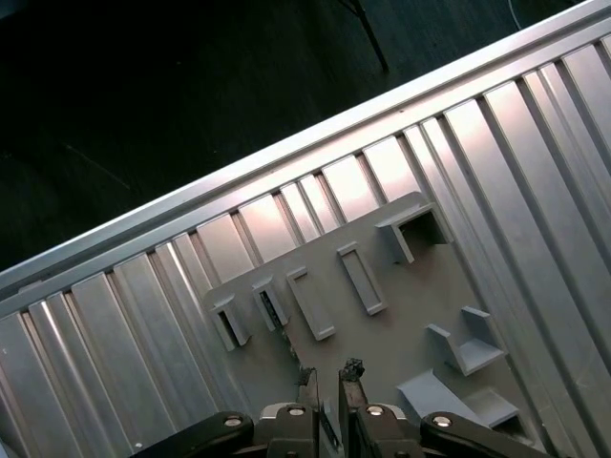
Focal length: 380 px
(1) i need the depth for the grey holder plate at pixel x=382, y=325
Report lengths in cm. Reply in plain English.
Solution: Maybe 31.8 centimeters.
(2) In this picture, how far from the camera is point x=18, y=372? Report lengths in cm. Reply in plain English.
Solution: Roughly 31.8 centimeters.
(3) Tell me how far into the scene point x=249, y=31 sits, measured from the camera. Report lengths in cm. Reply in plain English.
Solution: About 117.7 centimeters from the camera.
(4) So is point x=187, y=74 further from the camera than 170 centimeters, would you say?
Solution: no
